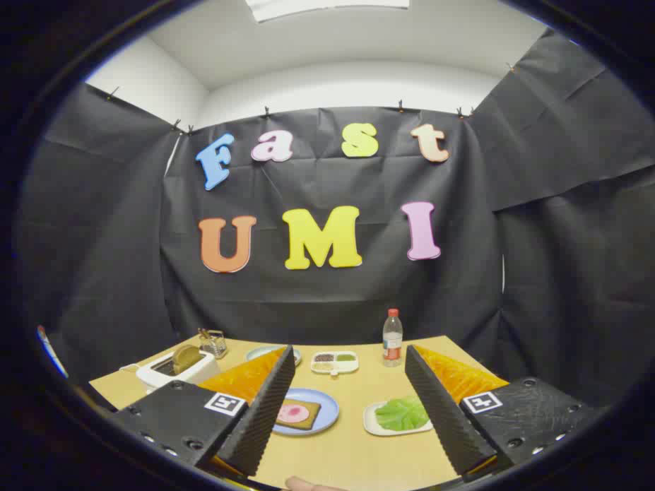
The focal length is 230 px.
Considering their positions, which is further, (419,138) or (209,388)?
(419,138)

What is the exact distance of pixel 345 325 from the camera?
981mm

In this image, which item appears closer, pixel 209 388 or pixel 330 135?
pixel 209 388

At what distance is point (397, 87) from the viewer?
1098mm

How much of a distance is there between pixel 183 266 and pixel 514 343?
168.4cm

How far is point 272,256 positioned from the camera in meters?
1.054

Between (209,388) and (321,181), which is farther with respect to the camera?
(321,181)

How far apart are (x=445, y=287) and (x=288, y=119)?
134.1cm

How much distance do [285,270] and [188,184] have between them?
2.711 ft

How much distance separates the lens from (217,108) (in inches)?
48.71

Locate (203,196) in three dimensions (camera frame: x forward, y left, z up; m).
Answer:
(1.102, 0.696, 0.306)

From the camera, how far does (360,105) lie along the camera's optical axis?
110.1cm

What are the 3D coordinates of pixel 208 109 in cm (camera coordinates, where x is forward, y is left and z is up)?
(124.8, 97.8, 119.5)

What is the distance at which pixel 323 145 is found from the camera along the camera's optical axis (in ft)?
3.547

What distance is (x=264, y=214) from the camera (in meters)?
1.078

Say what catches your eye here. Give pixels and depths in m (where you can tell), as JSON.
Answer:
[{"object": "blue plate", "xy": [326, 412], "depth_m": 0.384}, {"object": "water bottle", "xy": [391, 337]}, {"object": "white toaster", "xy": [171, 373]}, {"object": "small metal kettle", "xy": [211, 342], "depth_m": 0.680}, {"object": "leafy greens", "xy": [400, 413], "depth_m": 0.333}, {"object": "bench", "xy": [350, 456]}]

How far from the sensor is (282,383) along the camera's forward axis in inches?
4.20

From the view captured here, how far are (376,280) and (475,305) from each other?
0.512 m
